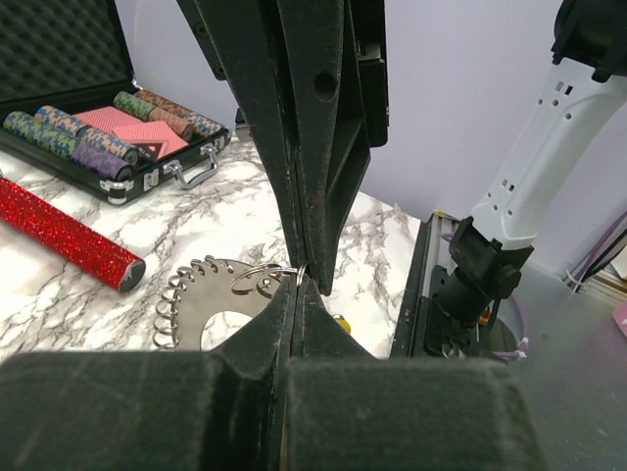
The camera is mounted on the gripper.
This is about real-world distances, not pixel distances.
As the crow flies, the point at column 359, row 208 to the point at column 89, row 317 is 0.48 meters.
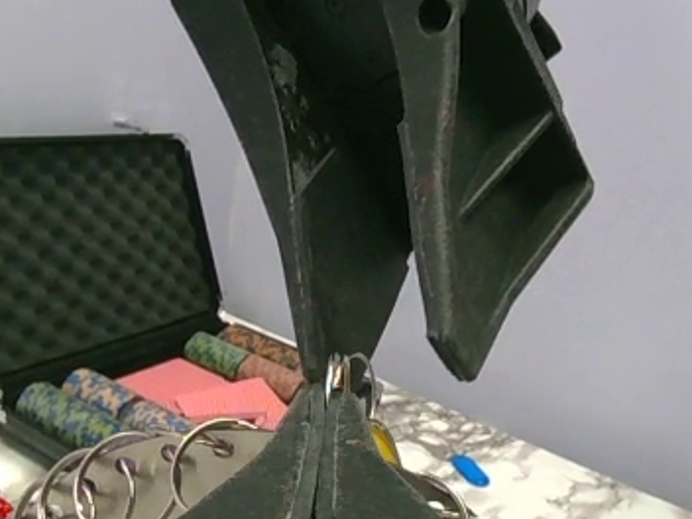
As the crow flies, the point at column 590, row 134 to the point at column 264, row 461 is 0.69 meters.
